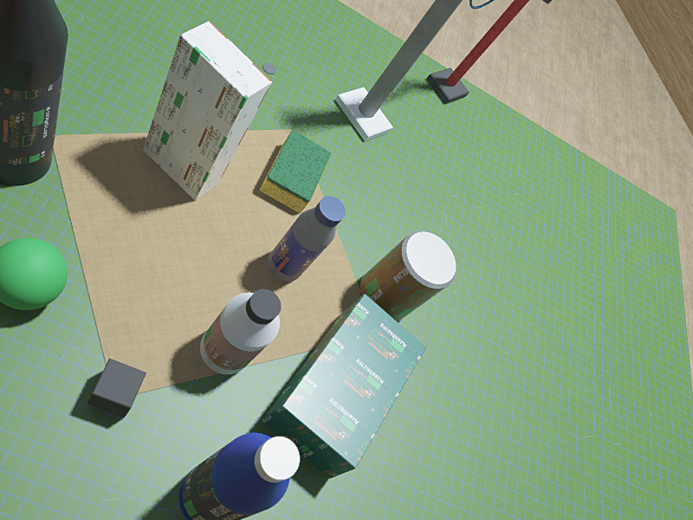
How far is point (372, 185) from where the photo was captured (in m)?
0.876

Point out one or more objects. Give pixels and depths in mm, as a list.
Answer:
- sponge (295, 172): 778 mm
- bottle (241, 331): 578 mm
- cube (117, 388): 564 mm
- box (346, 387): 642 mm

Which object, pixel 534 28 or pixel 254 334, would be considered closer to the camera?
pixel 254 334

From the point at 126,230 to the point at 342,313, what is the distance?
26.2cm

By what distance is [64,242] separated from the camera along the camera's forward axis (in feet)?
2.103

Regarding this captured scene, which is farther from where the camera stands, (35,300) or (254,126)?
(254,126)

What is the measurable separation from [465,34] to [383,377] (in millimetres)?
2054

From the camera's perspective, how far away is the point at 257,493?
46.8 cm

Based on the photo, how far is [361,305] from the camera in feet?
2.287

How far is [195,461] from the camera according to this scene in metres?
0.602

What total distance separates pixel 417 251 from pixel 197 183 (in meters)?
0.261

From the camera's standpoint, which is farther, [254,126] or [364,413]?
[254,126]

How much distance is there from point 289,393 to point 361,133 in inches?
16.92

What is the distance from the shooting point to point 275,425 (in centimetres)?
63.7

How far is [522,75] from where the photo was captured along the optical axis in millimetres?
2465

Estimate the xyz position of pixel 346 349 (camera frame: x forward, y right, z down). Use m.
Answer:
(0.663, 0.000, 0.095)

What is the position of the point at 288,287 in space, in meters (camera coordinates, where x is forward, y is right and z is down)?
(0.737, -0.068, 0.032)

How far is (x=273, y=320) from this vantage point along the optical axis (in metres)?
0.586
